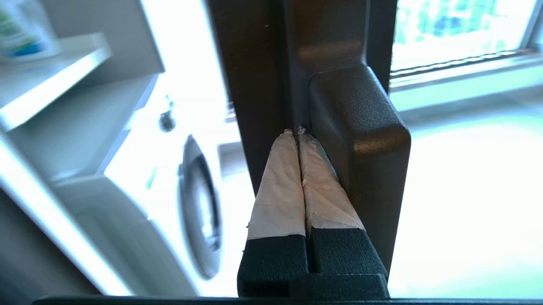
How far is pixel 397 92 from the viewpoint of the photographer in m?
2.212

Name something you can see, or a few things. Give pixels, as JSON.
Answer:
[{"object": "washing machine", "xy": [186, 203]}]

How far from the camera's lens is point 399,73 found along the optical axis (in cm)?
229.8
